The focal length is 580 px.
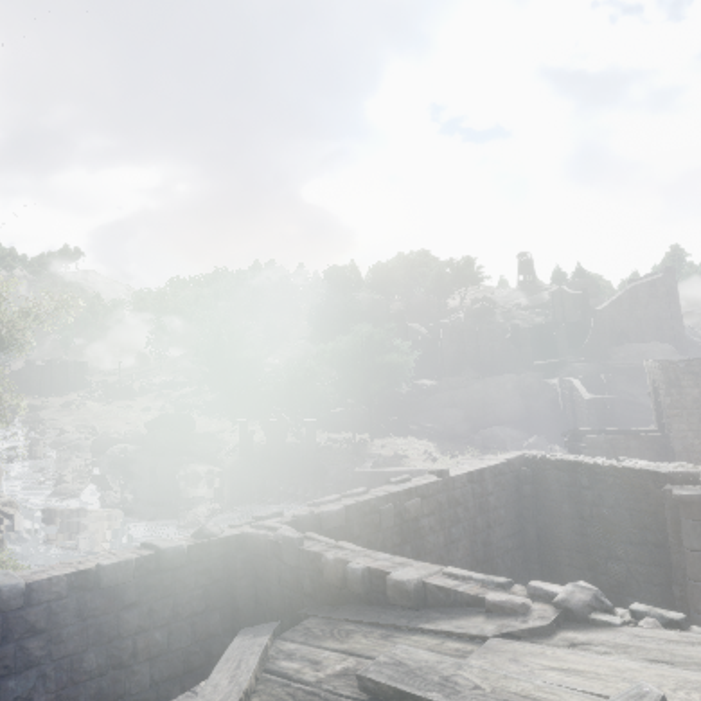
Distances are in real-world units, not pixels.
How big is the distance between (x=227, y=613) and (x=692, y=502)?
10.6 metres

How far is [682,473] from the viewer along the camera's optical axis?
48.6 ft

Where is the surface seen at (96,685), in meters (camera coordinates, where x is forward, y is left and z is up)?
(9.47, 3.90, -5.00)

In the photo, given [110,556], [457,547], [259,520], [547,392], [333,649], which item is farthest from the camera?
[547,392]

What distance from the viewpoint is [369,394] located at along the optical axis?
66424mm

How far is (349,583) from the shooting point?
9210 millimetres

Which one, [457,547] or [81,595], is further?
[457,547]

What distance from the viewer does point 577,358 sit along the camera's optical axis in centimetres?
7606

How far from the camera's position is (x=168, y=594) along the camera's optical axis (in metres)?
10.3

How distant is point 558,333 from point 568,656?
75353 millimetres

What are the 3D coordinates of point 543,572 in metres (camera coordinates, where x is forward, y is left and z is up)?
(17.68, -5.42, -6.13)

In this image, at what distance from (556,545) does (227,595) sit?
10.1 meters

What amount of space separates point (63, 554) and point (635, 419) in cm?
5516

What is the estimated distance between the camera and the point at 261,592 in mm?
11035

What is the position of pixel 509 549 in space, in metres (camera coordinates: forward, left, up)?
(17.14, -4.35, -5.35)

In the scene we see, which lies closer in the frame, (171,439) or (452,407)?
(171,439)

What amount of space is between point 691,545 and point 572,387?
47835 millimetres

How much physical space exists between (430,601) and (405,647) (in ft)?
4.83

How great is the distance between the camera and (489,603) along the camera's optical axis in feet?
24.7

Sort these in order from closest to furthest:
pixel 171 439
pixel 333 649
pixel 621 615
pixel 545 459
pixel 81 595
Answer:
pixel 621 615 → pixel 333 649 → pixel 81 595 → pixel 545 459 → pixel 171 439

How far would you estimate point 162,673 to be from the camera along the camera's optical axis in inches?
401

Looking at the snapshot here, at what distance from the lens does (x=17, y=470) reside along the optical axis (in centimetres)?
6001
